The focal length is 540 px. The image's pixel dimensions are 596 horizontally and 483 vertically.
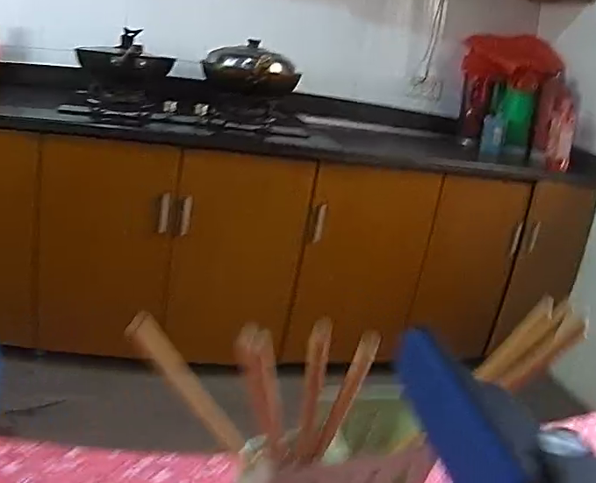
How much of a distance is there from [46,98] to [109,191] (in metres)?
0.423

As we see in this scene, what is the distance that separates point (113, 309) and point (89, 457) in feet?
3.677

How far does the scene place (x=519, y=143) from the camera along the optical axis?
2.052 meters

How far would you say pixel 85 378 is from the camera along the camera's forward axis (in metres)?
1.512

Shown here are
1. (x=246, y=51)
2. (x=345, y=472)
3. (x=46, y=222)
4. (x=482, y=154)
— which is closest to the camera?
(x=345, y=472)

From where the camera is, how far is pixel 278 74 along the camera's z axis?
5.206 feet

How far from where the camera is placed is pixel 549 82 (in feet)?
6.410

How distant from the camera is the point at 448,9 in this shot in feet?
6.733

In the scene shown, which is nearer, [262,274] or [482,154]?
[262,274]

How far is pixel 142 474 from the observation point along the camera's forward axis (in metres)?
0.431

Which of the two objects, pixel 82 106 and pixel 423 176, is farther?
pixel 423 176

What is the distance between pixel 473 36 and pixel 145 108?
141.4 cm

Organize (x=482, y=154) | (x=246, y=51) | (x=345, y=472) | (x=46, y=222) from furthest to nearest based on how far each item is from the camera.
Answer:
(x=482, y=154) → (x=246, y=51) → (x=46, y=222) → (x=345, y=472)

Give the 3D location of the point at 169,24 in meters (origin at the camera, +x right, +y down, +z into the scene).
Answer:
(-0.444, -0.777, 1.785)

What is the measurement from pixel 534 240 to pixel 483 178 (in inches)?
14.28

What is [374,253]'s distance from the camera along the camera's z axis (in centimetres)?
165.9

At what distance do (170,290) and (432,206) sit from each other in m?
0.835

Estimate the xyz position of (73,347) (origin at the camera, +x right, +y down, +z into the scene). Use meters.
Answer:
(-0.666, 0.333, 1.510)

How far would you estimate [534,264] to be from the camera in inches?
73.52

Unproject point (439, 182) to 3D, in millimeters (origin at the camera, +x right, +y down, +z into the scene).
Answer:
(443, -174, 1635)

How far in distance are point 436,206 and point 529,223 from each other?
412 millimetres

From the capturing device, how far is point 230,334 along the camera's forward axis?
1.627 m

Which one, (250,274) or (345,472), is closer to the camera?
(345,472)
